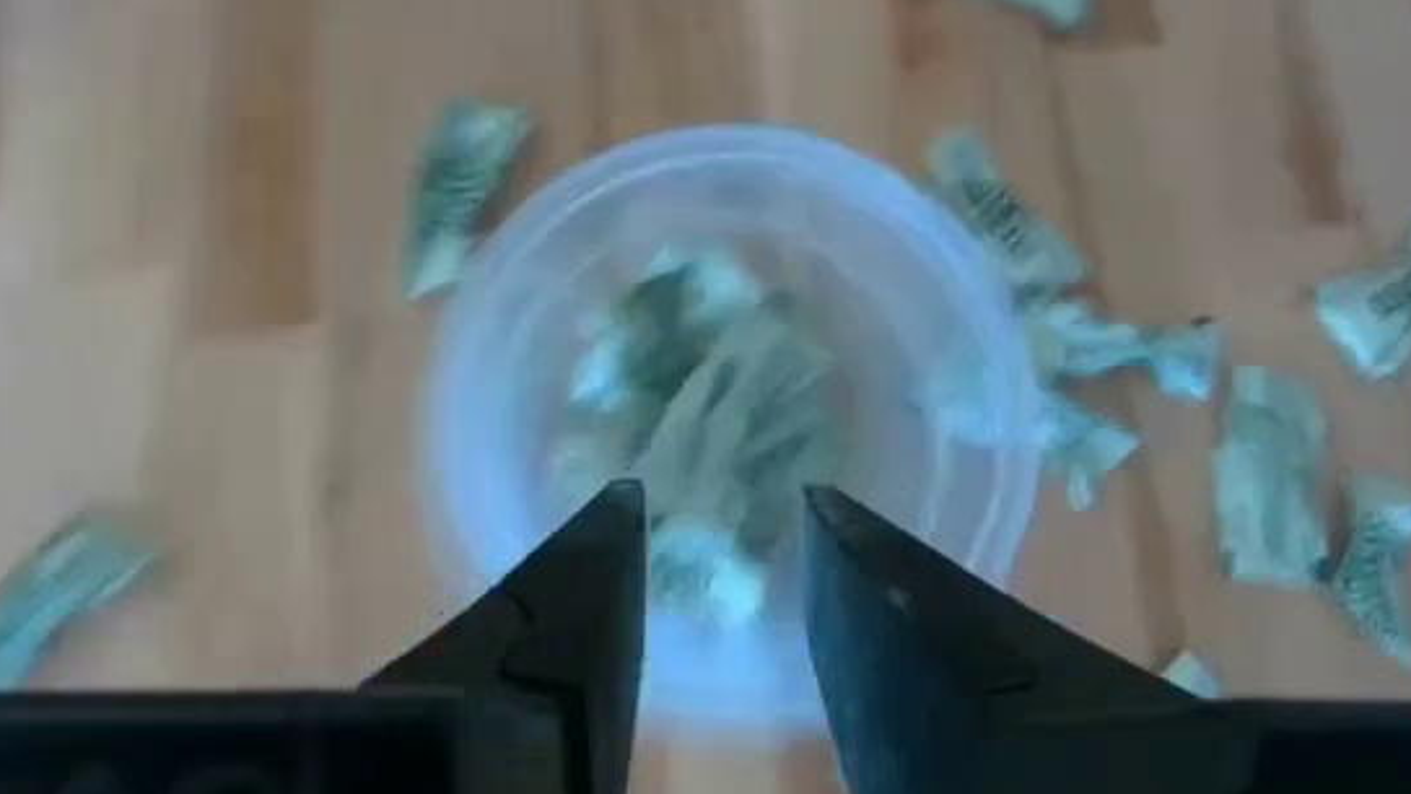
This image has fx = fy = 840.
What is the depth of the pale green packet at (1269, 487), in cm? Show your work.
Real size ≈ 6.1 cm
Endpoints: (1267, 369), (1272, 581)
Size in the image = √((1272 - 1267)² + (581 - 369)²) = 212 px
Depth = focal length · real size / size in the image = 840 · 6.1 / 212 = 24.2 cm
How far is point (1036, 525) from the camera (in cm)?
23.1
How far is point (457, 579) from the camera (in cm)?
22.1
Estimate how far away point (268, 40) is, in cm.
25.1
